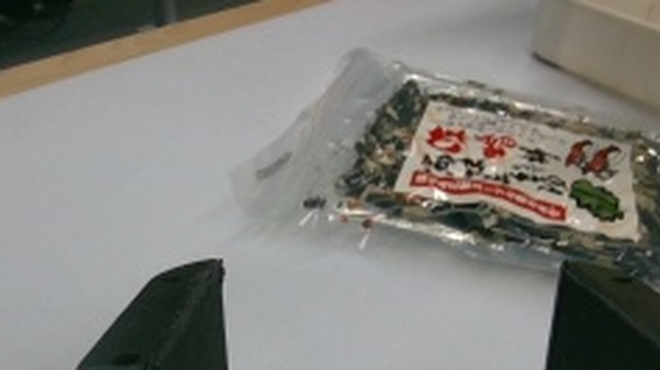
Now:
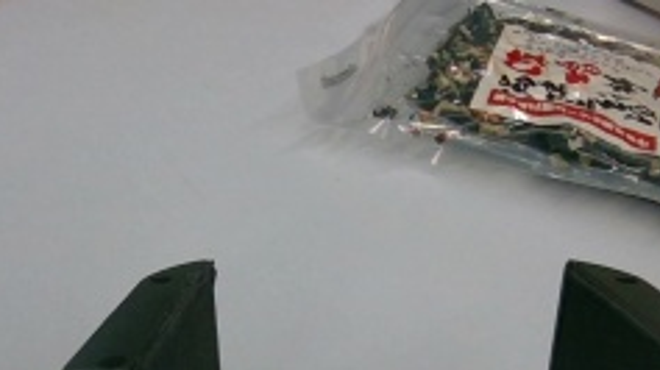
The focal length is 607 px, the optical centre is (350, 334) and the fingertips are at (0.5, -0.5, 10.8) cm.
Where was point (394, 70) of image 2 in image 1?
[323, 158]
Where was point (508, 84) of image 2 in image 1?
[430, 164]
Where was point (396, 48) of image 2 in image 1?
[326, 135]
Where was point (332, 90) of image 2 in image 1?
[267, 182]
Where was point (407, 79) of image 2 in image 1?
[336, 166]
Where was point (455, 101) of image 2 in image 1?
[381, 184]
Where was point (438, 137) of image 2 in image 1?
[365, 223]
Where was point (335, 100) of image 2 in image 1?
[269, 192]
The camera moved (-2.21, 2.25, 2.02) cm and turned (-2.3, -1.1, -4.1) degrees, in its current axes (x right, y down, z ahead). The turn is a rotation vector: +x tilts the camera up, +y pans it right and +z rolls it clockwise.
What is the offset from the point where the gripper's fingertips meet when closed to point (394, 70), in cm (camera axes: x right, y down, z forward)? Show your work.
In image 1: (323, 158)
Lens distortion: small
With the camera's turn undone = (323, 158) rotated by (2.3, 1.1, 4.1) degrees = (348, 130)
Parallax in y = 130 − 70 = 60 px
Pixels from centre = 130 − 334 = -204 px
Depth = (focal length × move down − pixels from centre × move ahead) / parallax = (607 × 2.25 − (-204) × 2.02) / 60 = (1365.75 − (-412.08)) / 60 = 1777.83 / 60 = 29.6 cm
Right of the camera = (x − centre x) × depth / focal length = (394 − 350) × 29.6 / 607 = 2.1 cm
Down from the camera = (y − centre y) × depth / focal length = (70 − 334) × 29.6 / 607 = -12.9 cm
From the fingertips = (right, down, depth) − fingertips = (2.1, -12.9, 29.6) − (0.5, -0.5, 10.8) = (1.6, -12.4, 18.8) cm
Would closing now pinch that exact spot? no
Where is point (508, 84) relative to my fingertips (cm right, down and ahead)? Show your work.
In image 1: (430, 164)
Lens distortion: small
With the camera's turn undone = (430, 164) rotated by (2.3, 1.1, 4.1) degrees = (456, 144)
Parallax in y = 144 − 84 = 60 px
Pixels from centre = 144 − 334 = -190 px
Depth = (focal length × move down − pixels from centre × move ahead) / parallax = (607 × 2.25 − (-190) × 2.02) / 60 = (1365.75 − (-383.8)) / 60 = 1749.55 / 60 = 29.2 cm
Right of the camera = (x − centre x) × depth / focal length = (508 − 350) × 29.2 / 607 = 7.6 cm
Down from the camera = (y − centre y) × depth / focal length = (84 − 334) × 29.2 / 607 = -12.0 cm
From the fingertips = (right, down, depth) − fingertips = (7.6, -12.0, 29.2) − (0.5, -0.5, 10.8) = (7.1, -11.5, 18.4) cm
Would closing now pinch that exact spot? no
